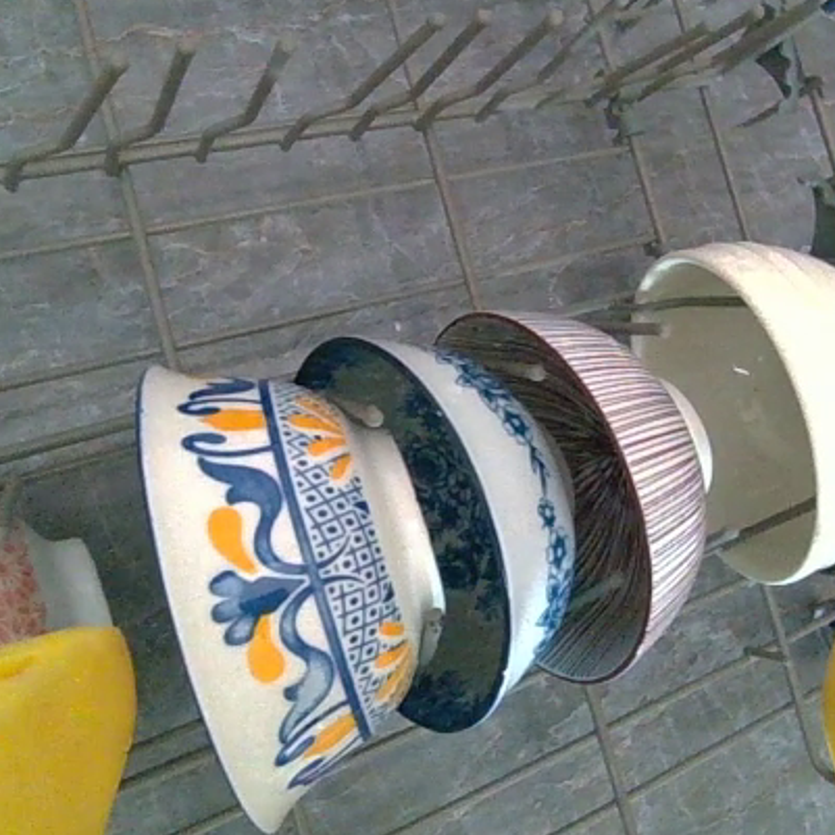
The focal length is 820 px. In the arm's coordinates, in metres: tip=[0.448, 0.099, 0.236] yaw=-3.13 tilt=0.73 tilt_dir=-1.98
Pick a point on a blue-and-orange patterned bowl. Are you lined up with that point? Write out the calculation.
Blue-and-orange patterned bowl: at (292, 540)
Where the gripper would land if lowered straight down: (342, 602)
Gap right in the picture ≈ -0.011 m
Gap up in the picture ≈ 0.014 m
Picture right, in the arm's axes = (cos(yaw), sin(yaw)) = (cos(-3.13), sin(-3.13)) = (-1.000, -0.012)
Picture up, in the arm's axes = (-sin(yaw), cos(yaw)) = (0.012, -1.000)
Move = gap right * picture right + gap up * picture up = -0.011 * (-1.000, -0.012) + 0.014 * (0.012, -1.000) = (0.011, -0.014) m
Target = tip + move = (0.448, 0.099) + (0.011, -0.014) = (0.459, 0.085) m
Distance to move = sqrt(0.011^2 + (-0.014)^2) = 0.018 m
Lined up (within 0.02 m)? 0.018 < 0.02, so yes
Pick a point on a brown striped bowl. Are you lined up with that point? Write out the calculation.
Brown striped bowl: at (621, 432)
Where the gripper would land if lowered straight down: (342, 602)
Gap right in the picture ≈ 0.065 m
Gap up in the picture ≈ 0.038 m
Picture right, in the arm's axes = (cos(yaw), sin(yaw)) = (cos(-3.13), sin(-3.13)) = (-1.000, -0.012)
Picture up, in the arm's axes = (-sin(yaw), cos(yaw)) = (0.012, -1.000)
Move = gap right * picture right + gap up * picture up = 0.065 * (-1.000, -0.012) + 0.038 * (0.012, -1.000) = (-0.065, -0.039) m
Target = tip + move = (0.448, 0.099) + (-0.065, -0.039) = (0.383, 0.060) m
Distance to move = sqrt((-0.065)^2 + (-0.039)^2) = 0.076 m
Lined up (within 0.02 m)? 0.076 >= 0.02, so no
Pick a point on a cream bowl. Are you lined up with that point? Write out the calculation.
Cream bowl: at (800, 377)
Where the gripper would land if lowered straight down: (342, 602)
Gap right in the picture ≈ 0.123 m
Gap up in the picture ≈ 0.056 m
Picture right, in the arm's axes = (cos(yaw), sin(yaw)) = (cos(-3.13), sin(-3.13)) = (-1.000, -0.012)
Picture up, in the arm's axes = (-sin(yaw), cos(yaw)) = (0.012, -1.000)
Move = gap right * picture right + gap up * picture up = 0.123 * (-1.000, -0.012) + 0.056 * (0.012, -1.000) = (-0.122, -0.057) m
Target = tip + move = (0.448, 0.099) + (-0.122, -0.057) = (0.326, 0.042) m
Distance to move = sqrt((-0.122)^2 + (-0.057)^2) = 0.135 m
Lined up (within 0.02 m)? 0.135 >= 0.02, so no
